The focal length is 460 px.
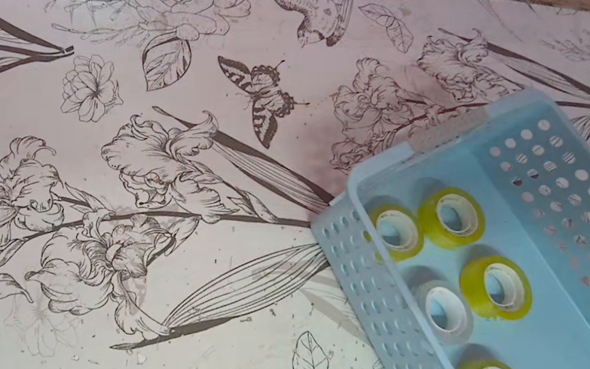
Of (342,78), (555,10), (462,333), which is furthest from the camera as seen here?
(555,10)

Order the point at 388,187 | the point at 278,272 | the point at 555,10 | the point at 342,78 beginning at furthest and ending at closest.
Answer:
the point at 555,10
the point at 342,78
the point at 388,187
the point at 278,272

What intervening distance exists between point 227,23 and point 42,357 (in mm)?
336

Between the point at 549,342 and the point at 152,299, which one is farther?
the point at 549,342

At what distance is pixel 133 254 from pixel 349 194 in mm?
167

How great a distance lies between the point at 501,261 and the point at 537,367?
0.081 m

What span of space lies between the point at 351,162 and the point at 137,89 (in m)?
0.209

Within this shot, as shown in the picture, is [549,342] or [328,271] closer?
[328,271]

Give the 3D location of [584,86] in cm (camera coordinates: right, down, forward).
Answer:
(29.2, -10.0, 61.1)

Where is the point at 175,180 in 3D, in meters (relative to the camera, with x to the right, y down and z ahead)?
(-0.103, -0.003, 0.385)

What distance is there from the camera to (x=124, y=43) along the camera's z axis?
410mm

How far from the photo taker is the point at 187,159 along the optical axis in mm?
396

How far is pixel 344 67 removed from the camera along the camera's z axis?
0.499 m

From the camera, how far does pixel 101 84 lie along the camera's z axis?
0.386 m

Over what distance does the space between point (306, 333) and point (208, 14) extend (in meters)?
0.297

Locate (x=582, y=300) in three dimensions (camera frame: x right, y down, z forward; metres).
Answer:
(0.228, 0.091, 0.488)

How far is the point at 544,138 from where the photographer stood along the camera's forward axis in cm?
46.0

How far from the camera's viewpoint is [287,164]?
0.434 metres

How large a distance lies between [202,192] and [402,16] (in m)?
0.307

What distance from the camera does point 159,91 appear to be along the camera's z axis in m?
0.408

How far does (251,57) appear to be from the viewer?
46.0 centimetres

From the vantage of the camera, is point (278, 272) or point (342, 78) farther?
point (342, 78)

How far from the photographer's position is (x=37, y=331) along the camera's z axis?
0.301 m
